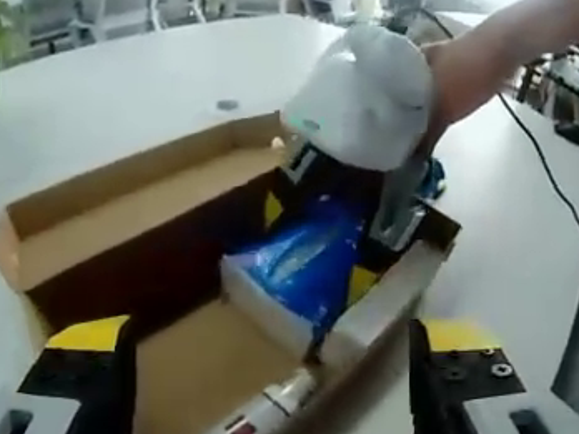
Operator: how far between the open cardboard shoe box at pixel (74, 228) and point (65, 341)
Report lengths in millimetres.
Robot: 265
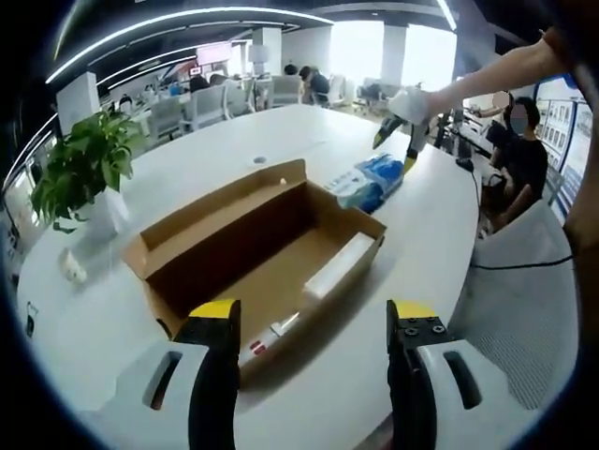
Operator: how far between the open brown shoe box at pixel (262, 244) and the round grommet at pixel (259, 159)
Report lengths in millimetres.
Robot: 343
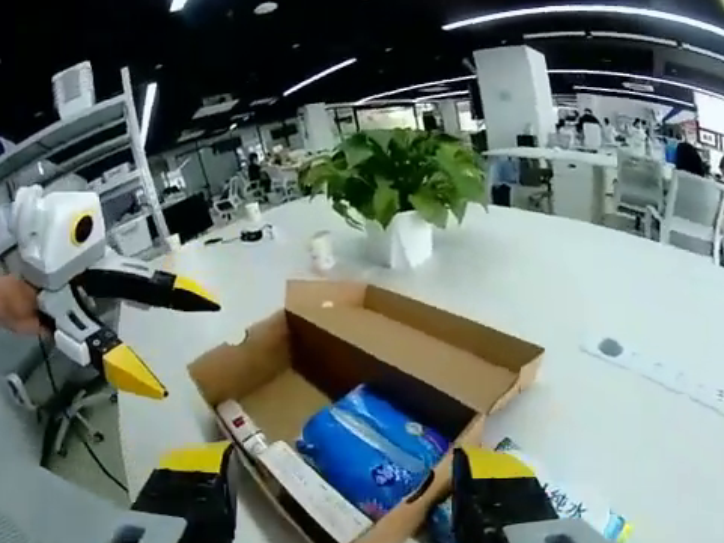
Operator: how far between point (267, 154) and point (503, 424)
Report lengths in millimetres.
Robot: 6390
